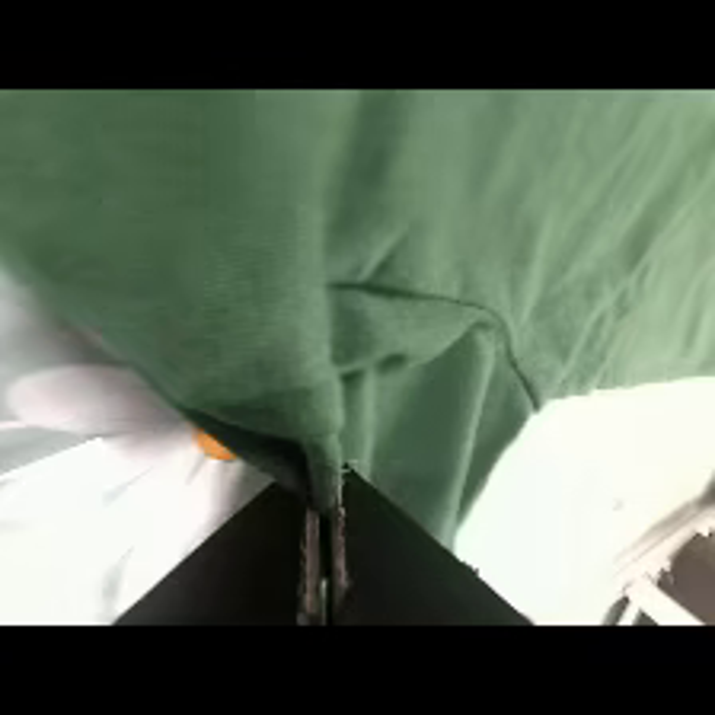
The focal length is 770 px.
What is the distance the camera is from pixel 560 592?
1.530ft

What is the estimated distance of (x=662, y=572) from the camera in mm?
627

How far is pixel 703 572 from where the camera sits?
62.0 centimetres

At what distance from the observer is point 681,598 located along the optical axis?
24.29 inches
